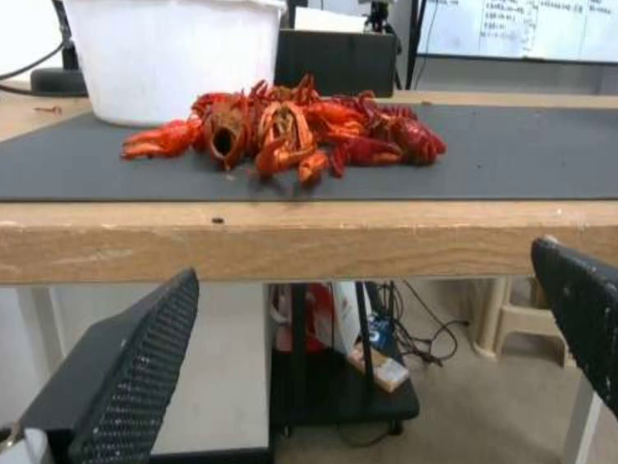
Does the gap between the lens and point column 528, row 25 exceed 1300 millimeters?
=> Yes
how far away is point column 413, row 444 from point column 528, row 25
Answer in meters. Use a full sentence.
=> Point column 528, row 25 and point column 413, row 444 sit about 2.357 meters from each other.
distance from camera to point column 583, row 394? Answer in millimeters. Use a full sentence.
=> From the lens, point column 583, row 394 is about 975 millimeters away.
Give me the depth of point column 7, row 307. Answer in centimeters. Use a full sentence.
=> Looking through the camera, point column 7, row 307 is about 94.7 centimeters away.
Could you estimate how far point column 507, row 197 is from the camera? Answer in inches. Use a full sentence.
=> Point column 507, row 197 has a depth from the camera of 8.8 inches.
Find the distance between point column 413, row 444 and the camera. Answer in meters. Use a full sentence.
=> Point column 413, row 444 is at a depth of 1.136 meters.
